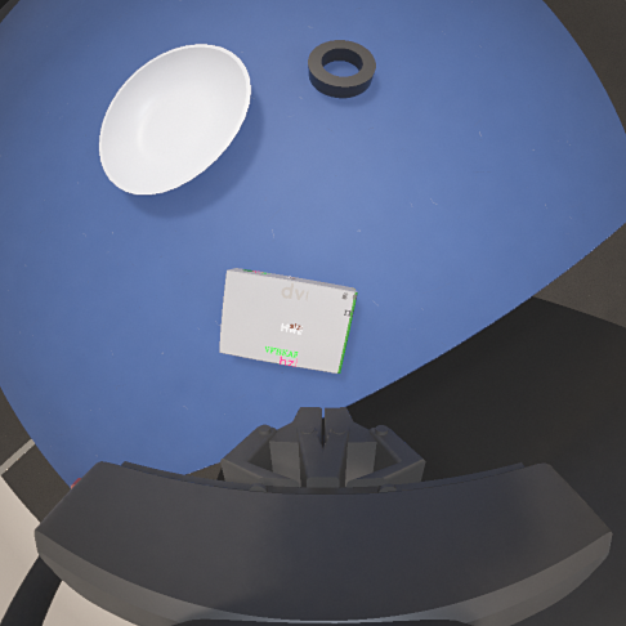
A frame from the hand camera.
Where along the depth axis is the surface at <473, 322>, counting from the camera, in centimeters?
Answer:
About 21.9 centimeters from the camera.
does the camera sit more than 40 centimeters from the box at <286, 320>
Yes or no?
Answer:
no
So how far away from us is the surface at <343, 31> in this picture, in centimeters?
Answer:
I'd estimate 16.3 centimeters.
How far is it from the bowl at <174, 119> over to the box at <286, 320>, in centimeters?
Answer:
Best guess: 19.8 centimeters.
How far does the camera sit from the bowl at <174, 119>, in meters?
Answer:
Around 0.182 meters.
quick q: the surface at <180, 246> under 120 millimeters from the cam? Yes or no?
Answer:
no
